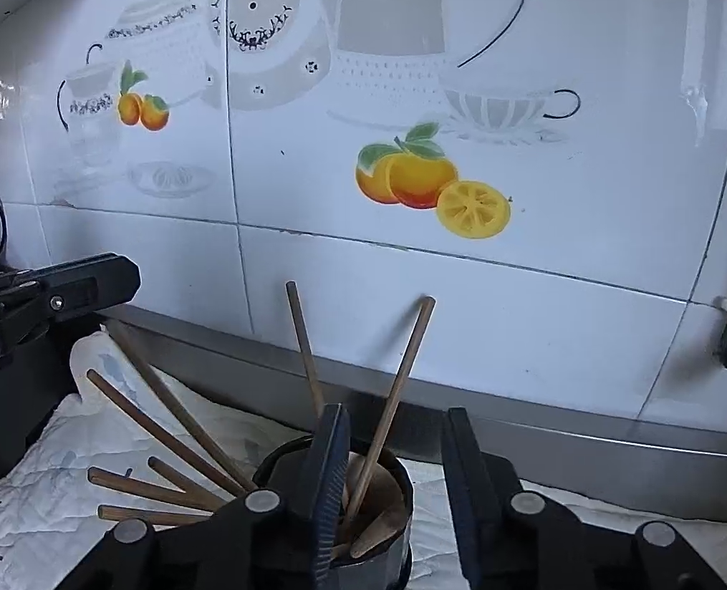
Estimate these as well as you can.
What's the camera-distance offset of the spot at (x=394, y=319) beyond the chopstick holder at (x=347, y=566)?
a) 20.0 centimetres
b) 6.3 centimetres
c) 35.6 centimetres
d) 11.2 centimetres
Answer:
d)
What's the camera-distance offset of the spot at (x=172, y=7) beyond the spot at (x=684, y=190)?
a) 1.6 centimetres
b) 2.9 centimetres
c) 5.3 centimetres
Answer:
c)
What's the camera-distance offset of the spot at (x=491, y=298) beyond the spot at (x=660, y=532)?
a) 32.8 centimetres
b) 22.8 centimetres
Answer:
b)
